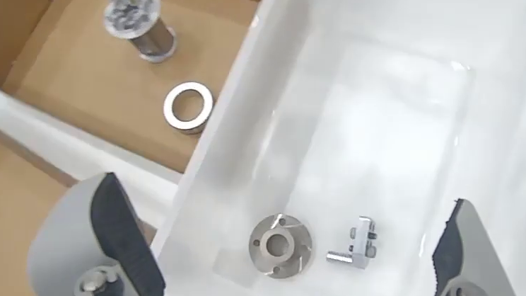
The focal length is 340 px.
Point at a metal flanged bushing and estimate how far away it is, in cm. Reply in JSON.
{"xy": [278, 242], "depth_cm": 29.6}
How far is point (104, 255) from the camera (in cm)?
8.6
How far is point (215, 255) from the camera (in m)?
0.30
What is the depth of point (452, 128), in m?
0.30
